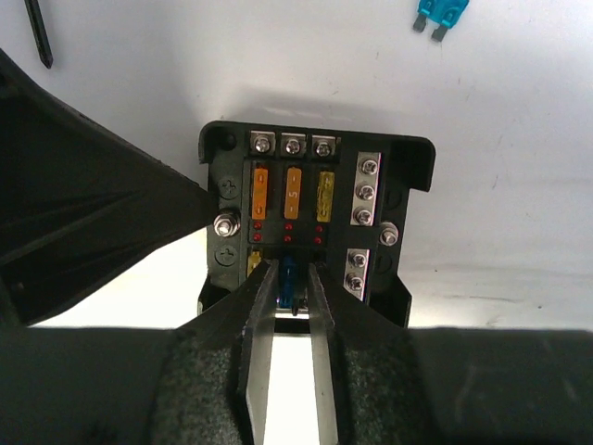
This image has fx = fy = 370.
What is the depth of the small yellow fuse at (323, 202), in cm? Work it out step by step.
Real size ≈ 2.0 cm
Edges: (322, 222), (327, 172)
Size in pixels = √((327 - 322)² + (222 - 172)²) = 50 px
Distance from the camera = focal length · real size / size in pixels = 370 · 2.0 / 50 = 14.8 cm
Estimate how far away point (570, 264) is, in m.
0.195
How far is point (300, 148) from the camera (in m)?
0.150
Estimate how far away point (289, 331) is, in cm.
15.9
